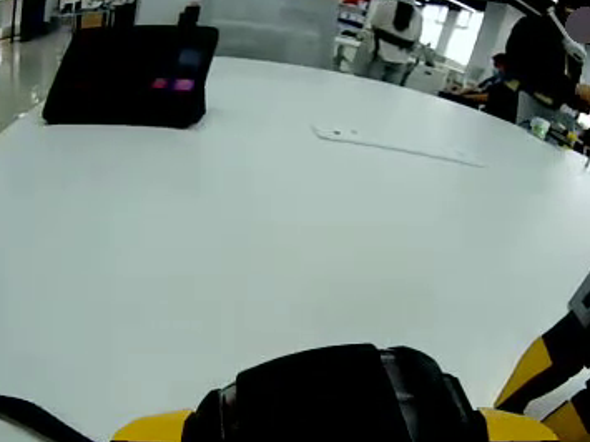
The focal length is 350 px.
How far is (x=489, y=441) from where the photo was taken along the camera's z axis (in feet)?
0.229

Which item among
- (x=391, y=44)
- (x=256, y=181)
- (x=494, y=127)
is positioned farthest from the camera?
(x=391, y=44)

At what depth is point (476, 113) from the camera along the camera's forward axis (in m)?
1.075

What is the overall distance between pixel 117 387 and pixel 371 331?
14.6 centimetres

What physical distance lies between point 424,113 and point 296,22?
1.801 ft

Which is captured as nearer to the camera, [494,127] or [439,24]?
[494,127]

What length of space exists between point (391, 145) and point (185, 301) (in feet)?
1.322

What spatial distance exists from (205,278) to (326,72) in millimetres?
919

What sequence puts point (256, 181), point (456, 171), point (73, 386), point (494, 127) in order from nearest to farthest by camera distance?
point (73, 386)
point (256, 181)
point (456, 171)
point (494, 127)

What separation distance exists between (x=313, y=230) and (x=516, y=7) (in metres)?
6.895

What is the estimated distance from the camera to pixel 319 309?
207 millimetres

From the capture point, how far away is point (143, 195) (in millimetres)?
278

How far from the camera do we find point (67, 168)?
0.297 metres

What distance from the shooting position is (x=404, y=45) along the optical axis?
88.65 inches

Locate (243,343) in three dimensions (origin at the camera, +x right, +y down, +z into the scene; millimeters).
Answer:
(-29, 64, 177)

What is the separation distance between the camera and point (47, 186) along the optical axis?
0.266 metres

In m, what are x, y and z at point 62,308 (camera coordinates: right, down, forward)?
(-0.139, 0.046, 0.169)

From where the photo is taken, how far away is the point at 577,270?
311 mm

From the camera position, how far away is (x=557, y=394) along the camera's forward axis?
0.165 metres

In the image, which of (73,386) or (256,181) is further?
(256,181)

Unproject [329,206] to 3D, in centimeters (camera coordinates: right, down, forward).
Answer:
(3.1, -1.3, 31.3)

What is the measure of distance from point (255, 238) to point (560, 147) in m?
1.447

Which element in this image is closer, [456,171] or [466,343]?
[466,343]
